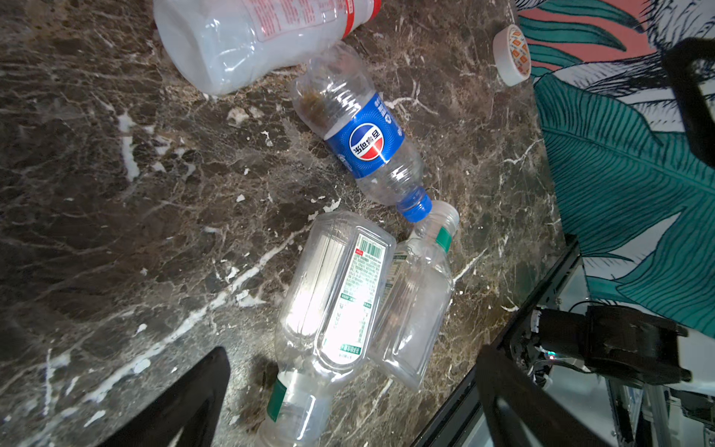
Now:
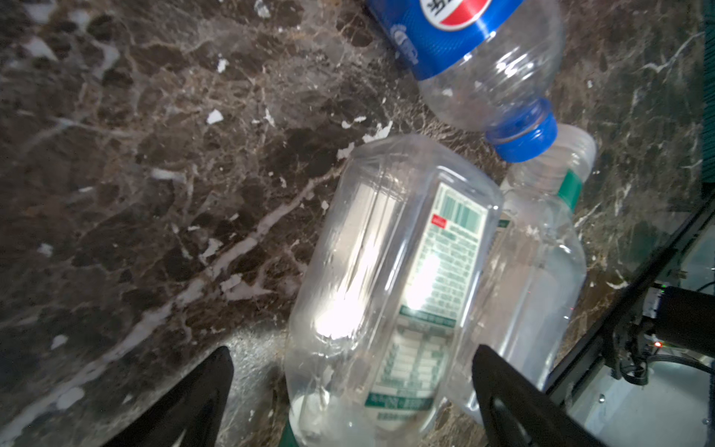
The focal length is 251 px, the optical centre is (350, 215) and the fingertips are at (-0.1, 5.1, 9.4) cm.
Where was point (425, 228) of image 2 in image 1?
[352, 256]
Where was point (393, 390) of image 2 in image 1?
[338, 339]
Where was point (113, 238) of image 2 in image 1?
[180, 266]
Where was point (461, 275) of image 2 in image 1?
[372, 280]
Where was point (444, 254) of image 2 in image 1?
[362, 268]
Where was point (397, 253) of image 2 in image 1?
[338, 268]
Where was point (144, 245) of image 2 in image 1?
[196, 270]
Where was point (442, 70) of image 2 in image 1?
[365, 175]
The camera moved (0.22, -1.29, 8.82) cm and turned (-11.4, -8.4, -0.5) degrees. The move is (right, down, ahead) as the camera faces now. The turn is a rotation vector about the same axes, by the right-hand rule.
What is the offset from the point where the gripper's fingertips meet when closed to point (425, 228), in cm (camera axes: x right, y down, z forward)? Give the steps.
Match in image 1: (352, 256)
Lens distortion: small
Without the rotation = (352, 256) rotated by (11.4, 8.4, 0.5) degrees = (389, 206)
Disparity in x = 389 - 425 = -36 px
Pixels from centre = 389 - 350 = 39 px
Depth = (focal length * move right - pixels from centre * move ahead) / disparity = (251 * 0.22 - 39 * 8.82) / (-36) = (55.22 - 343.98) / (-36) = -288.76 / (-36) = 8.0 cm
Right of the camera = (x - centre x) * depth / focal length = (425 - 350) * 8.0 / 251 = 2.4 cm
Down from the camera = (y - centre y) * depth / focal length = (228 - 215) * 8.0 / 251 = 0.4 cm
From the fingertips = (right, down, depth) - fingertips = (2.4, 0.4, 8.0) - (-0.1, 5.1, 9.4) = (2.5, -4.7, -1.4) cm
Between the fingers? no
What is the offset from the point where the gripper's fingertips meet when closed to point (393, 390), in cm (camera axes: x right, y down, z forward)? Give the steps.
Match in image 1: (338, 339)
Lens distortion: small
Without the rotation = (338, 339) rotated by (11.4, 8.4, 0.5) degrees = (374, 282)
Disparity in y = 282 - 390 = -108 px
Pixels from centre = 282 - 215 = 67 px
Depth = (focal length * move down - pixels from centre * move ahead) / disparity = (251 * (-1.29) - 67 * 8.82) / (-108) = (-323.79 - 590.94) / (-108) = -914.73 / (-108) = 8.5 cm
Right of the camera ≈ 1.4 cm
Down from the camera ≈ 5.5 cm
From the fingertips = (right, down, depth) - fingertips = (1.4, 5.5, 8.5) - (-0.1, 5.1, 9.4) = (1.5, 0.4, -0.9) cm
Between the fingers? yes
